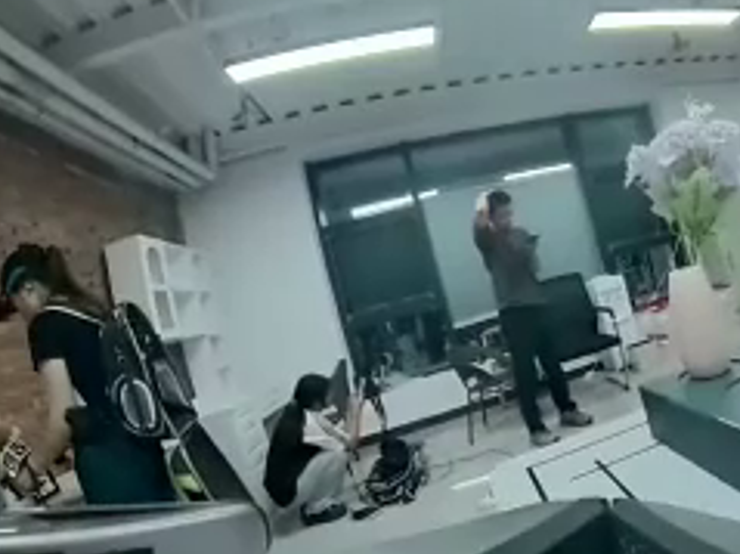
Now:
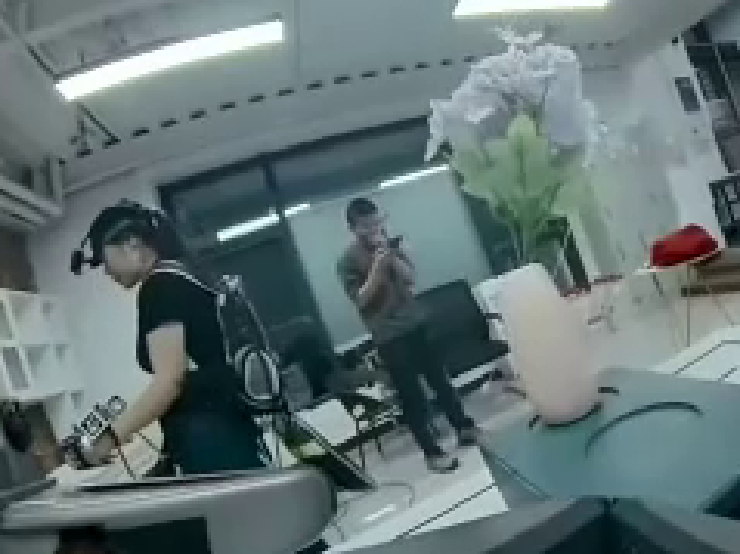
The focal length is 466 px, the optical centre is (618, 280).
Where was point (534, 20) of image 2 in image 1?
[665, 35]
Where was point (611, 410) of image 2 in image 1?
[739, 372]
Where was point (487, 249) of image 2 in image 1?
[602, 246]
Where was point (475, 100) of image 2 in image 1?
[666, 150]
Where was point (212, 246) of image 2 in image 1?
[347, 220]
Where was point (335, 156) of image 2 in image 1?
[468, 148]
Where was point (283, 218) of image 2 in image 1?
[417, 200]
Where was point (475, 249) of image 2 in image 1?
[590, 245]
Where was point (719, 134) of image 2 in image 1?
out of view
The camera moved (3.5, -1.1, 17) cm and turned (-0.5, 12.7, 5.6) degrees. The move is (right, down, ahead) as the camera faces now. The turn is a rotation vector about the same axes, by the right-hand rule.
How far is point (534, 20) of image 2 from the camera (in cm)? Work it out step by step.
In image 1: (665, 35)
Lens distortion: too large to triangulate
Depth by eye ≈ 379.0 cm
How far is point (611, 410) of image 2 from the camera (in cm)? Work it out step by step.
In image 1: (739, 372)
Lens distortion: small
Without the rotation = (739, 372) rotated by (0.5, -12.7, -5.6) degrees = (641, 358)
Shift in y = 358 − 410 = -52 px
Pixels from centre = 358 − 280 = 78 px
Depth = (focal length × move down − pixels from centre × move ahead) ÷ shift = (466 × (-1.1) − 78 × 17) ÷ (-52) = (-512.6 − 1326) ÷ (-52) = -1838.6 ÷ (-52) = 35.4 cm
